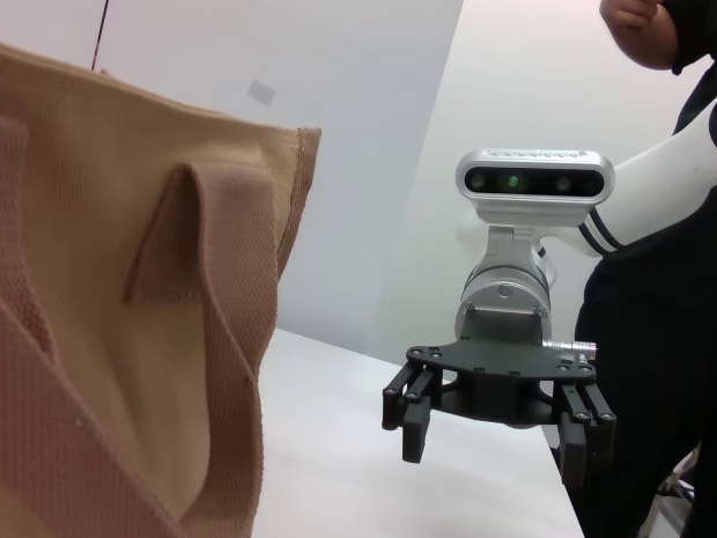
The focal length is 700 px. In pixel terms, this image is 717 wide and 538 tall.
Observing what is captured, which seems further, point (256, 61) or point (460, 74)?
point (460, 74)

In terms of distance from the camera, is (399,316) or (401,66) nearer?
(401,66)

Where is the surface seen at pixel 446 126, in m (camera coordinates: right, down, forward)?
(0.194, -0.313, 1.554)

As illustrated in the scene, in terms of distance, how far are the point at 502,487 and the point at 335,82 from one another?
1.620 ft

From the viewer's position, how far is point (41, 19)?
794mm

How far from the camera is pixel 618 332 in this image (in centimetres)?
94.8

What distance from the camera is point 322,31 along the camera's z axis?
830 mm

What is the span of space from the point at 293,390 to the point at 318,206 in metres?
0.26

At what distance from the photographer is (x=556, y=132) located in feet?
5.04

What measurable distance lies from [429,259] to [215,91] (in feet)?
2.78

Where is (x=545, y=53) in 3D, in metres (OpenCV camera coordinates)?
(0.395, -0.456, 1.508)

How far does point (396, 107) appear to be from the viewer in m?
0.85

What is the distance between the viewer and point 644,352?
0.93m

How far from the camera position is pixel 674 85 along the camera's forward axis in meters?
1.54

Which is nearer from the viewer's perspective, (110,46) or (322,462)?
(322,462)

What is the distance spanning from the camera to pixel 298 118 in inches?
33.51

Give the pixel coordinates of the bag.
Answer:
(117, 336)

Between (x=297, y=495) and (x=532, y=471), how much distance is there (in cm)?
27.4
